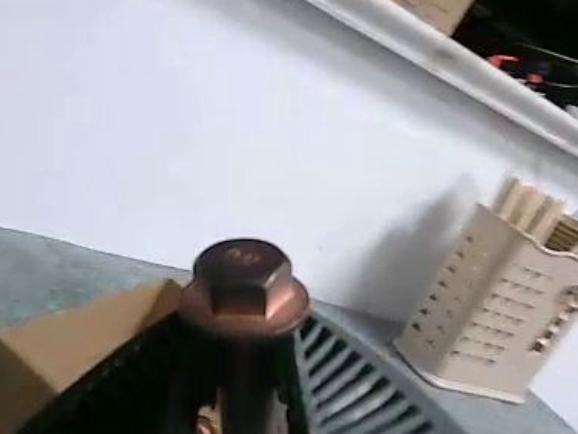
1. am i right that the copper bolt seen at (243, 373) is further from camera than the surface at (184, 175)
no
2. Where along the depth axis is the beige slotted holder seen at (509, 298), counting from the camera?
around 619 mm
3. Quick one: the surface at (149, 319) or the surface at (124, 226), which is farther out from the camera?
the surface at (124, 226)
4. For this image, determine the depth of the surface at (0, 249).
around 467 mm
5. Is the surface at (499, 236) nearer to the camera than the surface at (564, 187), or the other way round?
the surface at (499, 236)
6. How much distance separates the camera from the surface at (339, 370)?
around 104 mm
